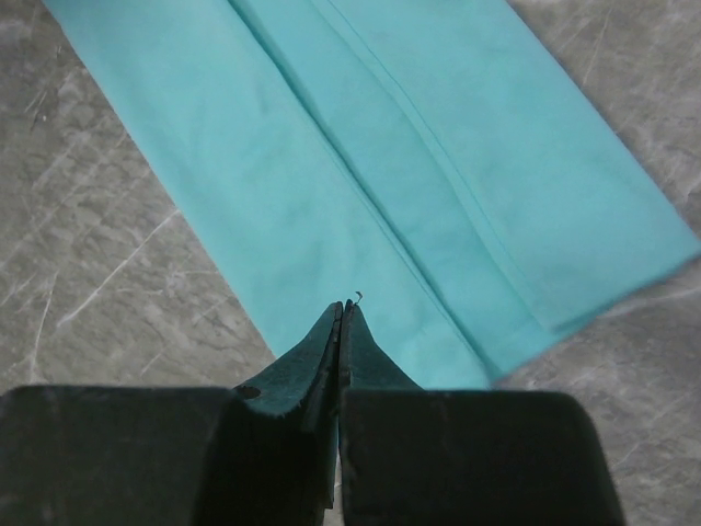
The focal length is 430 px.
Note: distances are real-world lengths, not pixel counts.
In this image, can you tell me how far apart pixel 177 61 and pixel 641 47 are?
0.29 m

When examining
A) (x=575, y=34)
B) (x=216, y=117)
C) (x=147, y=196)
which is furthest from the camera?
(x=147, y=196)

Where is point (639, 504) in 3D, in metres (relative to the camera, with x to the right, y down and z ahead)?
(0.161, 0.140, 0.245)

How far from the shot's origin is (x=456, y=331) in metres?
0.27

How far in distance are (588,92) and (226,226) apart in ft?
0.78

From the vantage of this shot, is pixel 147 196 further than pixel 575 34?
Yes

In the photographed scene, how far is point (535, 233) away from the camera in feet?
0.80

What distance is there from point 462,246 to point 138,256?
24.6 cm

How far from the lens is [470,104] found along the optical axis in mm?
244

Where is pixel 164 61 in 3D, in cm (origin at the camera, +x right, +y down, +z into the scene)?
(-13.8, -14.1, 30.4)

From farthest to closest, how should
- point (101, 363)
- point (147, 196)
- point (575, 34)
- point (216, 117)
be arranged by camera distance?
point (101, 363)
point (147, 196)
point (216, 117)
point (575, 34)

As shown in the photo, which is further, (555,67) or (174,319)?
(174,319)

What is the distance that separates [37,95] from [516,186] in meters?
0.38

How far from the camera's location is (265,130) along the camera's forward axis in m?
0.29

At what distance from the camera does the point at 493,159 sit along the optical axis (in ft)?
0.81

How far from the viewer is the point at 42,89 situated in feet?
1.14

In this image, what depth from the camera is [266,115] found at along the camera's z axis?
28.7 centimetres

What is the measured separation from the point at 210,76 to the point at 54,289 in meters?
0.23

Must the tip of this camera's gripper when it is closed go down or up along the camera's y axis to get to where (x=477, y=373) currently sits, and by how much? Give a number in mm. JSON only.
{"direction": "down", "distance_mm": 51}

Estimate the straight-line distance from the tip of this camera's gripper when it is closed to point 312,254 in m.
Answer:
0.14

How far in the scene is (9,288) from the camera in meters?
0.38

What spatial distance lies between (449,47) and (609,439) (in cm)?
24.4

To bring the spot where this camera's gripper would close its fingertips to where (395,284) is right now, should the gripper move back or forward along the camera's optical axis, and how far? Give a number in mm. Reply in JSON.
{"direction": "forward", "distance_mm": 125}

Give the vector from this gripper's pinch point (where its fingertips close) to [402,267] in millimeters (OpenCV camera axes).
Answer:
(33, -14, 123)

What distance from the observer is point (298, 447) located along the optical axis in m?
0.05

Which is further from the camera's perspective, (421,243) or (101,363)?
(101,363)

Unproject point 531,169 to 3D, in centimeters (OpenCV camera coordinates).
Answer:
(9.7, -5.1, 24.0)
